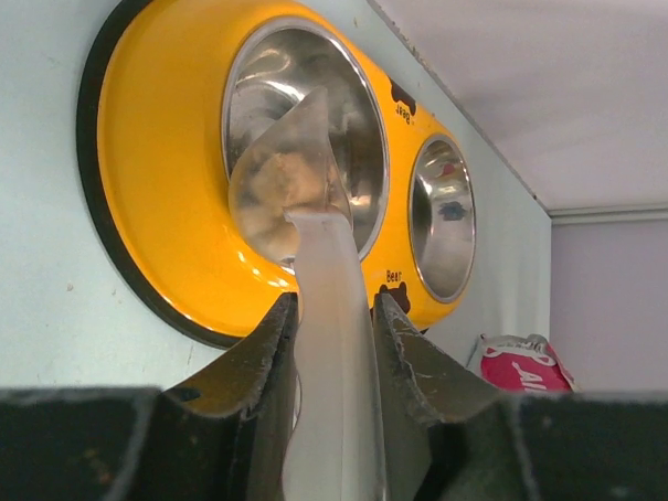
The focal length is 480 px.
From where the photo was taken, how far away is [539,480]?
3.3 centimetres

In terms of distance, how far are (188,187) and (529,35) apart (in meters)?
0.39

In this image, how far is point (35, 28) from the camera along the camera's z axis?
18.6 cm

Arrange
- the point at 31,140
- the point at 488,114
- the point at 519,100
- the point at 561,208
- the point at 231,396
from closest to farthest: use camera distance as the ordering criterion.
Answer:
1. the point at 231,396
2. the point at 31,140
3. the point at 519,100
4. the point at 488,114
5. the point at 561,208

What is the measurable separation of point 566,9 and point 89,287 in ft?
1.40

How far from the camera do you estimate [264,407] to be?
0.07 m

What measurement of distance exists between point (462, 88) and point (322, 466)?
52.1 centimetres

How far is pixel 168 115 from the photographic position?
0.663ft

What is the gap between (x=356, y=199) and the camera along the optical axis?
30.9 cm

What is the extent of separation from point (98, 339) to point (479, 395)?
181 millimetres

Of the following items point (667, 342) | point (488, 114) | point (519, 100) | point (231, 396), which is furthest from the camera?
point (667, 342)

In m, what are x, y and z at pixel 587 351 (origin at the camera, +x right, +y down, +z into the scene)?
(0.492, 0.196, 0.901)

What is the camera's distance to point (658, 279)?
2.805 ft

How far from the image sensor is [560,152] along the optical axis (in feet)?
2.28

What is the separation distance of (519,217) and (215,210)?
63.0cm

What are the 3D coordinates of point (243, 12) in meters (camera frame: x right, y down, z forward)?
(-0.042, -0.110, 0.218)

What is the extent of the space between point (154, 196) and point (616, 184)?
817mm

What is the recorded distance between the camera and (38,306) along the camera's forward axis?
0.18m

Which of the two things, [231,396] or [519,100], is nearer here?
[231,396]

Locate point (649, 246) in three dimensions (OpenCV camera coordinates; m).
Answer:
(0.597, -0.007, 0.873)

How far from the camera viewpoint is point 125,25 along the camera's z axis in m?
0.21

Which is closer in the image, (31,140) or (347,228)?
(347,228)
